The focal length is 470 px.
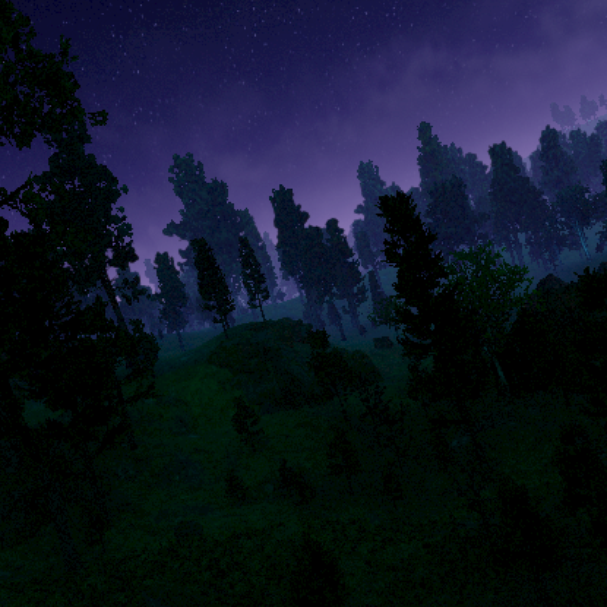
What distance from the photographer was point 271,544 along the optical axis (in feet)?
107

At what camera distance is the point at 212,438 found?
5318 cm

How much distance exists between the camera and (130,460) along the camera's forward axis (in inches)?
1905

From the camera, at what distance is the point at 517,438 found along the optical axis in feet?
137

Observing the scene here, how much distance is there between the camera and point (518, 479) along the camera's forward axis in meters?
36.3

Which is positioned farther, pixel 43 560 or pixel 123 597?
pixel 43 560

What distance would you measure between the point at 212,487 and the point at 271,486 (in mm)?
5618

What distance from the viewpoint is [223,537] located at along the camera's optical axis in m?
34.8

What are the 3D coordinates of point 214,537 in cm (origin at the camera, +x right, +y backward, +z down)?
(-666, -3489, 1774)

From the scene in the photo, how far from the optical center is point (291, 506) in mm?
39849

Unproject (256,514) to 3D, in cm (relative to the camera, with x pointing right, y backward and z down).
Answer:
(-386, -3869, 1774)

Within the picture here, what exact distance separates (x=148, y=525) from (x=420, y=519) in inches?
859

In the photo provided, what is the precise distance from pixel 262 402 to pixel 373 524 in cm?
2987

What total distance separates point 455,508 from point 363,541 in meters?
8.39

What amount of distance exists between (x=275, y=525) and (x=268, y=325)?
46011 mm

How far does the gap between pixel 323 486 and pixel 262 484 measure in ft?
19.9

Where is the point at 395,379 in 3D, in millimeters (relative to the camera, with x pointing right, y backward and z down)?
(13980, -69922, 11798)

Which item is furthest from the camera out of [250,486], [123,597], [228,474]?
[250,486]

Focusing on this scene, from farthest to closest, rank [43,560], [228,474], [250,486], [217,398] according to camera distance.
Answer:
[217,398] > [250,486] > [228,474] > [43,560]

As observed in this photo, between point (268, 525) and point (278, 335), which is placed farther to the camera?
point (278, 335)

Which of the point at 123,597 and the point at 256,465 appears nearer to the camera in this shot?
the point at 123,597

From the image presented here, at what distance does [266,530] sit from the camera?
115 feet

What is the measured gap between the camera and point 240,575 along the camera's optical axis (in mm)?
29146
